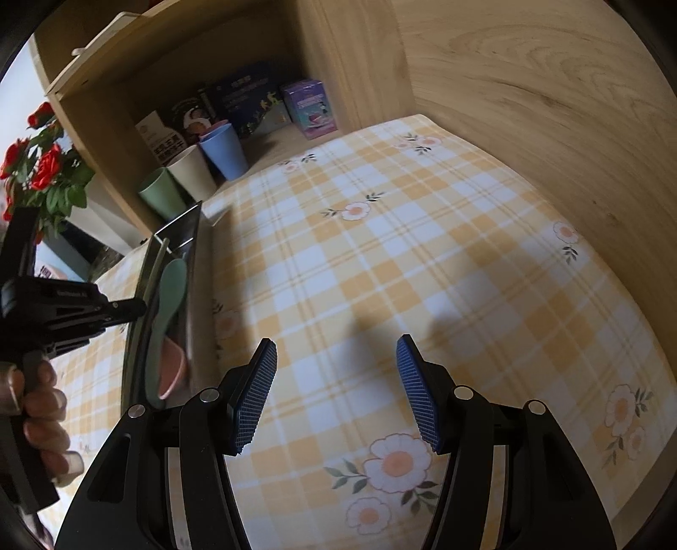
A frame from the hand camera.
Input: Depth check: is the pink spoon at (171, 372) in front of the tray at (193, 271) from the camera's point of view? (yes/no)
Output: yes
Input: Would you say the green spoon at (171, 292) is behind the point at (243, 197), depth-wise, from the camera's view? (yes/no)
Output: no
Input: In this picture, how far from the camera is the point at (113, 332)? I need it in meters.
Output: 0.272 metres
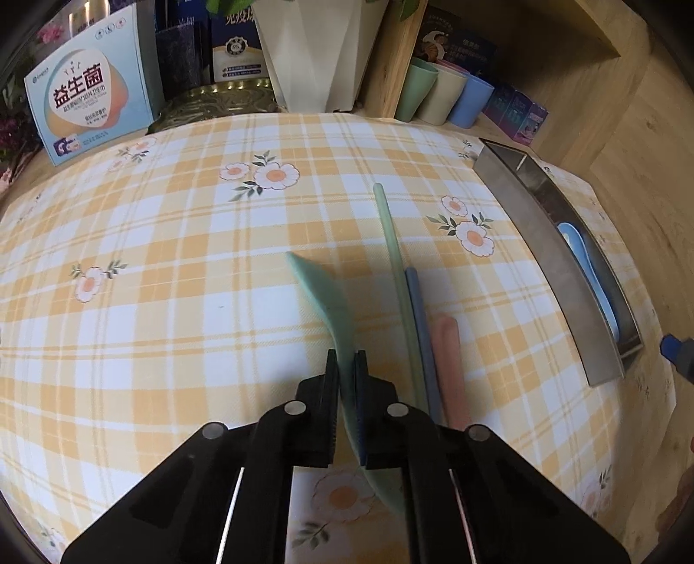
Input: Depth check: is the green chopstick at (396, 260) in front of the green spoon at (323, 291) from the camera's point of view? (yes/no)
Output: no
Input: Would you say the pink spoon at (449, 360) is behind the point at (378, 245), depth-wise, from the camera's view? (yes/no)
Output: no
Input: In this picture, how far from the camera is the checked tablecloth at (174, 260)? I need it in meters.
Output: 0.150 metres
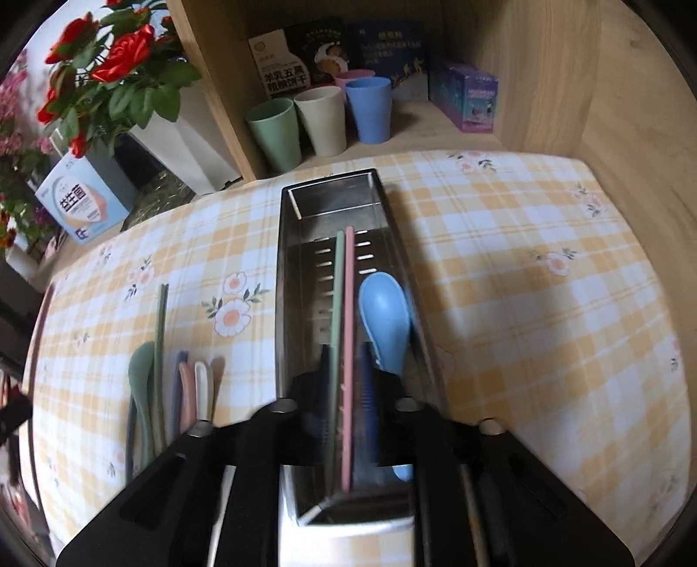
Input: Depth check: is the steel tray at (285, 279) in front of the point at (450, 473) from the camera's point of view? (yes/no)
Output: no
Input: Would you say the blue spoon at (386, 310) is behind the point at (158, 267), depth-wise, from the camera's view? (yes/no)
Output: no
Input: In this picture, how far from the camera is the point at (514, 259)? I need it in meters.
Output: 0.213 metres
